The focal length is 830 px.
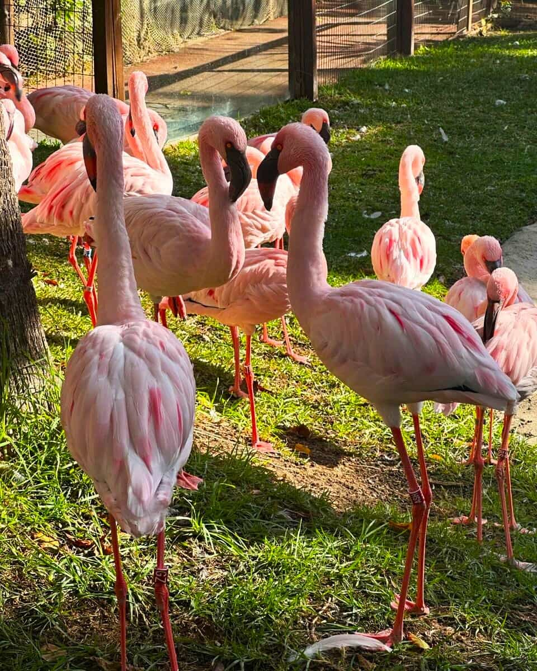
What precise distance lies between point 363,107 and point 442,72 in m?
2.58

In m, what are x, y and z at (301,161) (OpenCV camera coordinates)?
(0.13, -0.71, 3.36)

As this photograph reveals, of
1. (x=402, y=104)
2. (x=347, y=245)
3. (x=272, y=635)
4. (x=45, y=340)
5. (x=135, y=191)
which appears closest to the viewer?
(x=272, y=635)

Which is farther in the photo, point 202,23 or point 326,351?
point 202,23

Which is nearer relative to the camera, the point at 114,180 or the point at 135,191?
the point at 114,180

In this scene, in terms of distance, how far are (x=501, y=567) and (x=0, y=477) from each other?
2.07 m

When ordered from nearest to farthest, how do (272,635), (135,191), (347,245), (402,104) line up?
1. (272,635)
2. (135,191)
3. (347,245)
4. (402,104)

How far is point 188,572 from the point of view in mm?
3066

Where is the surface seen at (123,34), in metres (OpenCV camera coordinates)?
(-1.78, -3.69, 10.14)

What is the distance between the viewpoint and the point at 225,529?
3.27 metres

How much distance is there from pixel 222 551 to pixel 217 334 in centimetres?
237

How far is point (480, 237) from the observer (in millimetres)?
4523

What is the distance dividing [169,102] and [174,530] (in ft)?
22.3

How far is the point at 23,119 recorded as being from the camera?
6.07 meters

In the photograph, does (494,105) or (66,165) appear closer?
(66,165)

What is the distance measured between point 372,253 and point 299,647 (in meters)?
2.69

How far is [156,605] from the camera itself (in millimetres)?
2877

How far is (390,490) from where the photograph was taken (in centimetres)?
403

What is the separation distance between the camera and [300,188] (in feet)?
11.0

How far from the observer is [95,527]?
3.18 meters

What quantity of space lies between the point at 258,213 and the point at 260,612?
292cm

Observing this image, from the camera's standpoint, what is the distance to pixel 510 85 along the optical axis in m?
11.6

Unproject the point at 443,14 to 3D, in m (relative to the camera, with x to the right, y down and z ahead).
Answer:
(3.04, -5.59, 14.41)
